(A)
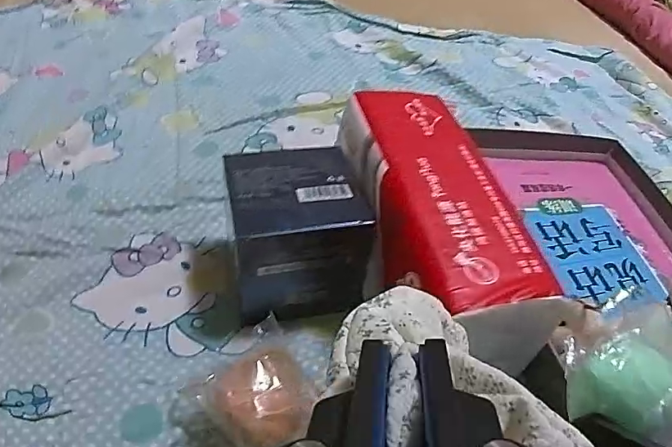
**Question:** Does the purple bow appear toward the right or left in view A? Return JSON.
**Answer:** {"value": "left"}

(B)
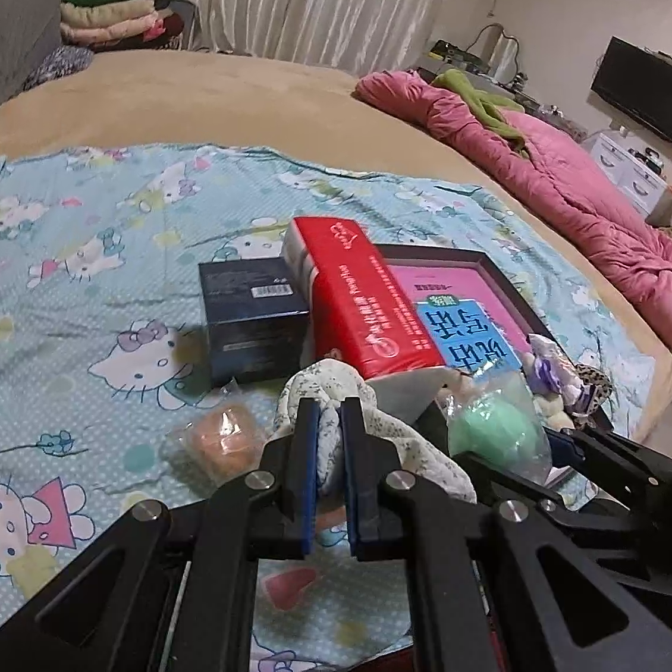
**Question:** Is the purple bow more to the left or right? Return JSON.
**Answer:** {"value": "left"}

